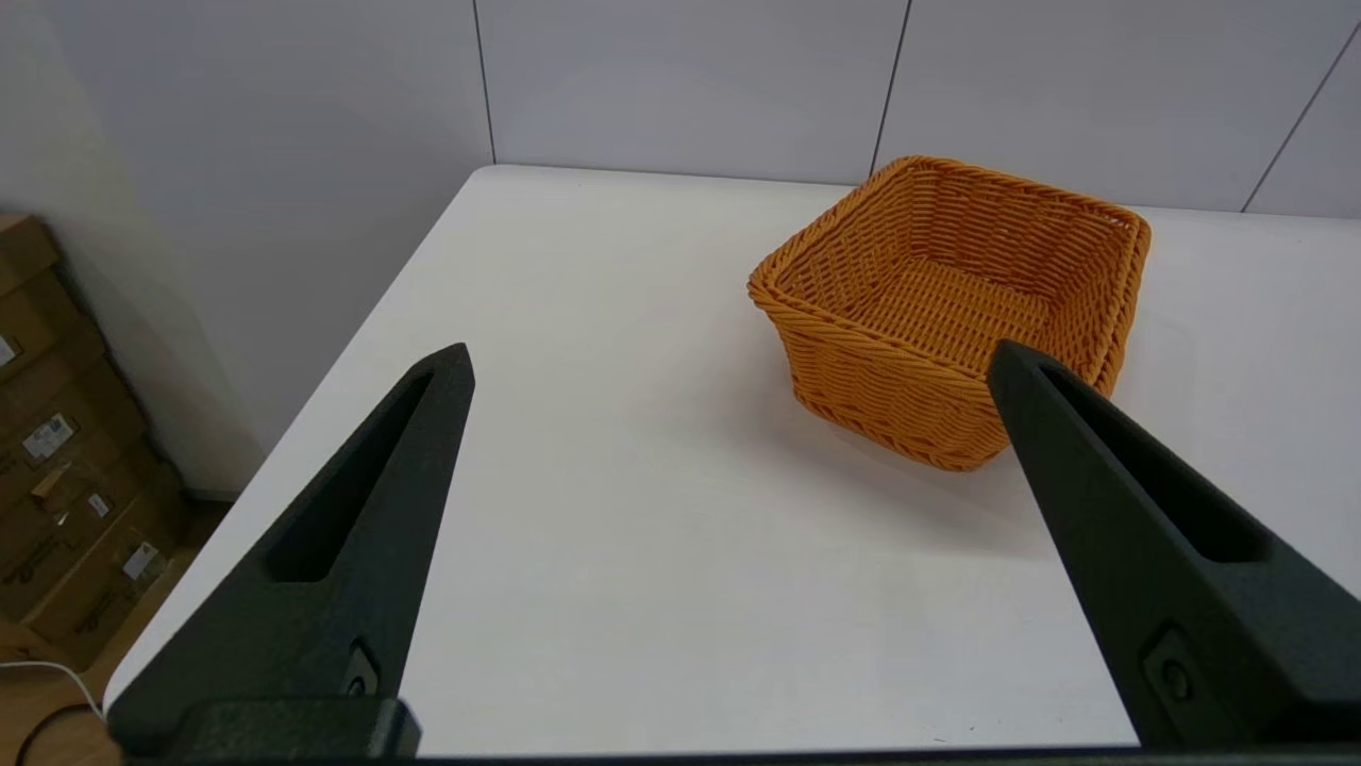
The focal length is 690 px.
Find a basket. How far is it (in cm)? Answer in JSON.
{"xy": [950, 302], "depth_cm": 54.9}
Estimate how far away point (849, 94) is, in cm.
66.6
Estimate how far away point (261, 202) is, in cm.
75.2
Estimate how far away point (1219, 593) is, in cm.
6.9
